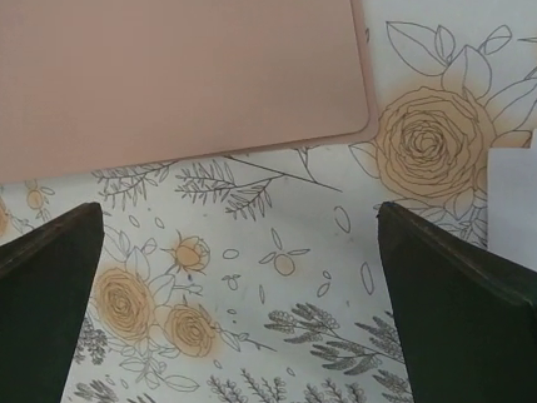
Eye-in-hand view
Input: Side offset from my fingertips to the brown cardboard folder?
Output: left 5 centimetres
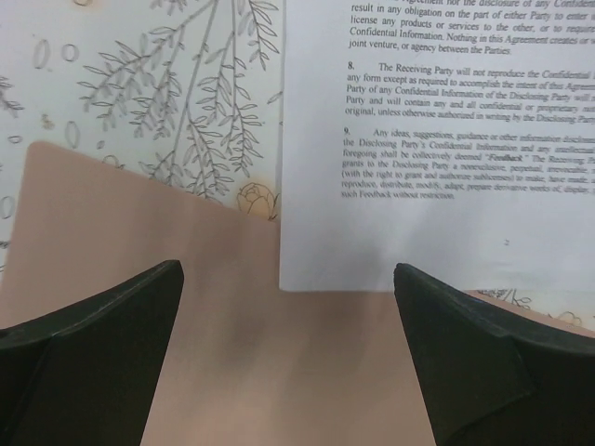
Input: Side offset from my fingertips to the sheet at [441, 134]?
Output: right 7 centimetres
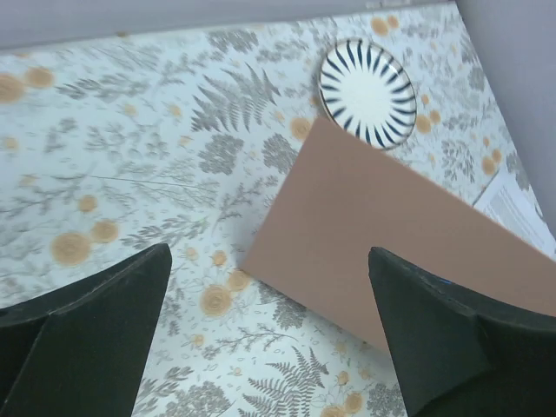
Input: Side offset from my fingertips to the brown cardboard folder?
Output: right 8 centimetres
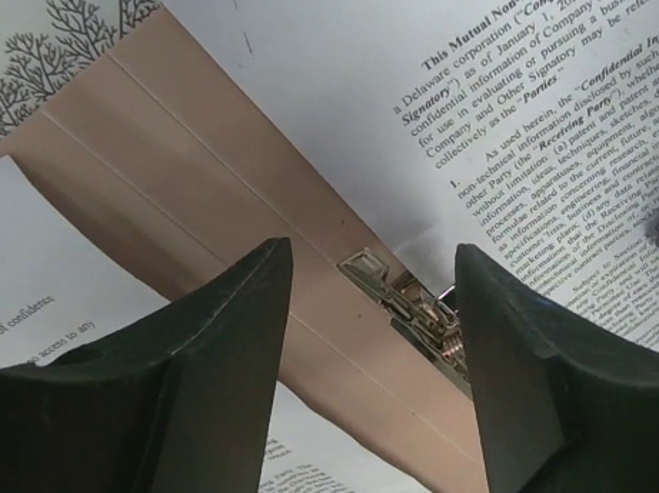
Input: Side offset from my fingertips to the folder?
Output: left 5 centimetres
